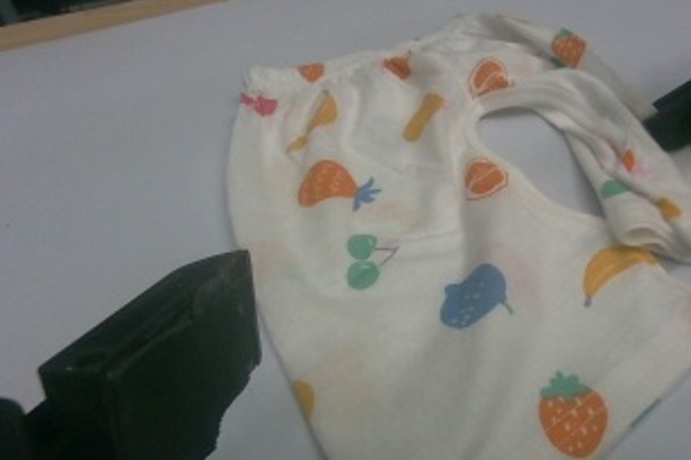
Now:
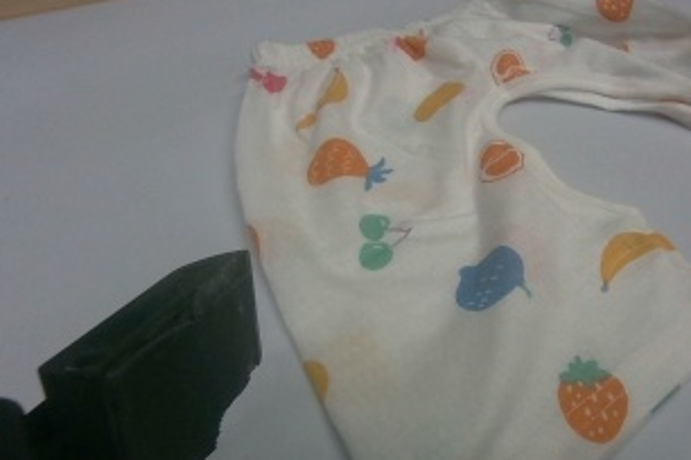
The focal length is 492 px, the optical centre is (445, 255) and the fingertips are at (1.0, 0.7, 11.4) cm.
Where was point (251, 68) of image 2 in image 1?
[243, 93]
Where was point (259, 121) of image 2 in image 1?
[251, 144]
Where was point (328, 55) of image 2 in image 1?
[318, 78]
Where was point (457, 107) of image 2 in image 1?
[439, 122]
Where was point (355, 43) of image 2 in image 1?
[344, 66]
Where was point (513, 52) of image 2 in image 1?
[494, 67]
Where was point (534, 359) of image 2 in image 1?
[515, 375]
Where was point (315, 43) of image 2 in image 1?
[305, 67]
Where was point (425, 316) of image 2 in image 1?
[410, 334]
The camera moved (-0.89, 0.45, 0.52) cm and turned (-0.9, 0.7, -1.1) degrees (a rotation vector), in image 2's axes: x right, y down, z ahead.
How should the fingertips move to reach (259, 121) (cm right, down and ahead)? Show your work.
In image 1: (251, 144)
Lens distortion: small
With the camera's turn undone = (251, 144) rotated by (0.9, -0.7, 1.1) degrees = (246, 131)
Disparity in x = 246 − 259 = -13 px
Pixels from centre = 246 − 445 = -199 px
Depth = (focal length × move right − pixels from centre × move ahead) / disparity = (492 × (-0.89) − (-199) × 0.52) / (-13) = (-437.88 − (-103.48)) / (-13) = -334.4 / (-13) = 25.7 cm
Right of the camera = (x − centre x) × depth / focal length = (259 − 445) × 25.7 / 492 = -9.7 cm
Down from the camera = (y − centre y) × depth / focal length = (121 − 255) × 25.7 / 492 = -7.0 cm
From the fingertips = (right, down, depth) − fingertips = (-9.7, -7.0, 25.7) − (1.0, 0.7, 11.4) = (-10.7, -7.7, 14.3) cm
Would closing now pinch that exact spot? no
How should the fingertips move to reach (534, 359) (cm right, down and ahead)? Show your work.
In image 1: (515, 375)
Lens distortion: small
With the camera's turn undone = (515, 375) rotated by (0.9, -0.7, 1.1) degrees = (506, 368)
Disparity in x = 506 − 534 = -28 px
Pixels from centre = 506 − 445 = 61 px
Depth = (focal length × move right − pixels from centre × move ahead) / disparity = (492 × (-0.89) − 61 × 0.52) / (-28) = (-437.88 − 31.72) / (-28) = -469.6 / (-28) = 16.8 cm
Right of the camera = (x − centre x) × depth / focal length = (534 − 445) × 16.8 / 492 = 3.0 cm
Down from the camera = (y − centre y) × depth / focal length = (359 − 255) × 16.8 / 492 = 3.6 cm
From the fingertips = (right, down, depth) − fingertips = (3.0, 3.6, 16.8) − (1.0, 0.7, 11.4) = (2.0, 2.9, 5.4) cm
Would closing now pinch that exact spot? no
